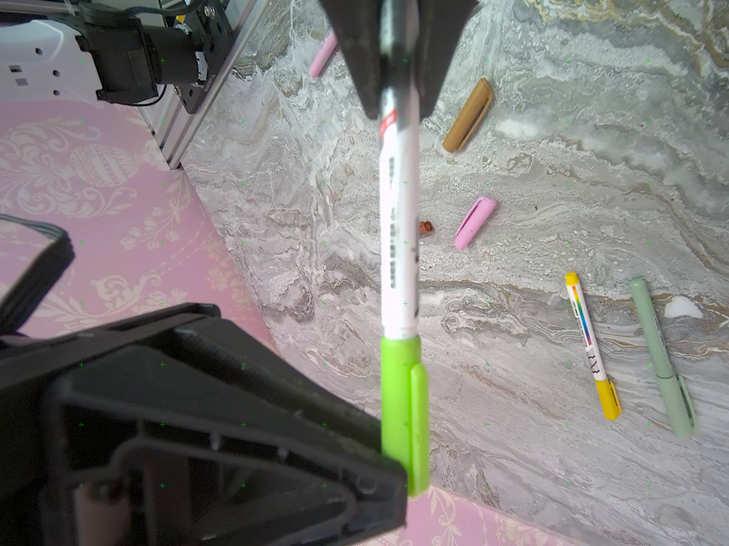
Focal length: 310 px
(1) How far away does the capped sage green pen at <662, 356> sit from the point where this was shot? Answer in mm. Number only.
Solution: 217
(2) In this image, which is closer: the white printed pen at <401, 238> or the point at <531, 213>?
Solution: white printed pen at <401, 238>
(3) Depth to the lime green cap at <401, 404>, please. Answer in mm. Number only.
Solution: 77
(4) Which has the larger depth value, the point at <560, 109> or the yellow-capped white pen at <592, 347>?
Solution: yellow-capped white pen at <592, 347>
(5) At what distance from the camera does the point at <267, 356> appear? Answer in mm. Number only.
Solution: 104
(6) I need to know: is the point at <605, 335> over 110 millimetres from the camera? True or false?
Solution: True
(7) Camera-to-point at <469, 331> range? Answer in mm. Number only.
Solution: 351
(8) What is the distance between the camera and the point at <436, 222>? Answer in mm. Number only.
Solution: 324
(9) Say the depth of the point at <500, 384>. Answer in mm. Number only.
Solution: 350
